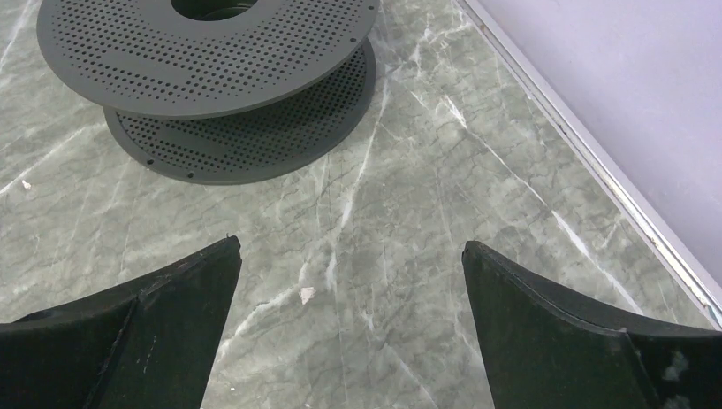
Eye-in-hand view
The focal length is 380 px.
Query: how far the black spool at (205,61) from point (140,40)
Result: The straight-line distance between the black spool at (205,61) and point (140,40) is 4.3 centimeters.
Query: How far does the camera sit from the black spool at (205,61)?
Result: In camera coordinates, the black spool at (205,61) has a depth of 20.1 centimeters.
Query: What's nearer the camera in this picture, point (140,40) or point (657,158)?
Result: The nearer to the camera, of point (140,40) and point (657,158), is point (140,40).
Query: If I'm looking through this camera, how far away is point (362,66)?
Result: From the viewpoint of this photo, point (362,66) is 28.3 centimeters away.
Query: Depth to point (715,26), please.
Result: As far as I can tell, point (715,26) is 20.2 centimeters from the camera.
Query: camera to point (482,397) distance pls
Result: Measured from the camera, point (482,397) is 18.6 centimeters away.
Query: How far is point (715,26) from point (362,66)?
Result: Point (362,66) lies at a distance from point (715,26) of about 20.6 centimeters.
